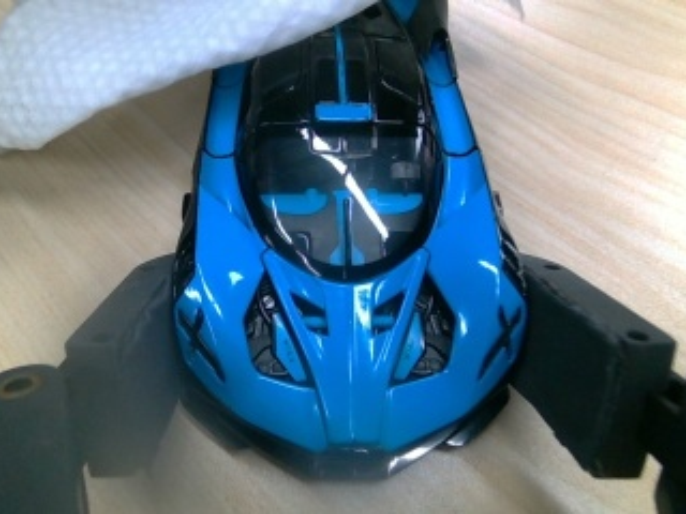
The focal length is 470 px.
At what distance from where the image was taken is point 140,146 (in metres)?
0.131

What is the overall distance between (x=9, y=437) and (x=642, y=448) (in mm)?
81

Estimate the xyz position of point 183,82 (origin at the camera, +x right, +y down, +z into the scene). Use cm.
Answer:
(-5.2, -5.6, 14.6)

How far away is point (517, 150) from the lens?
139mm

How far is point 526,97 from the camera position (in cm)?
15.1

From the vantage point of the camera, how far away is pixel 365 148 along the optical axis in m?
0.085

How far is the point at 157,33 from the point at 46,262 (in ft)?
0.205

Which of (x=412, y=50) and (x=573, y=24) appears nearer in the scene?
(x=412, y=50)

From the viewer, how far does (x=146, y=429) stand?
7.0 centimetres

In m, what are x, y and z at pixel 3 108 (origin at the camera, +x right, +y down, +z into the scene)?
(-0.086, -0.038, 0.110)

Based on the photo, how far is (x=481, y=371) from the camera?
0.246 feet

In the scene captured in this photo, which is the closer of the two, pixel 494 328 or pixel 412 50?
pixel 494 328

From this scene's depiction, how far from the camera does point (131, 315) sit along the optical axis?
0.067m

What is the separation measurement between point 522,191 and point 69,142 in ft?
0.427

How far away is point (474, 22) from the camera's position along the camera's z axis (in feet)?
0.556

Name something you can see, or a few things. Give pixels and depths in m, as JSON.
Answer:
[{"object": "blue toy car", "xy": [346, 266], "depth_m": 0.079}, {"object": "wipe", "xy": [138, 52], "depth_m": 0.105}]

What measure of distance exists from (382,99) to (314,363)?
0.162 feet

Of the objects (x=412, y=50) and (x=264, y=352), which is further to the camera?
(x=412, y=50)
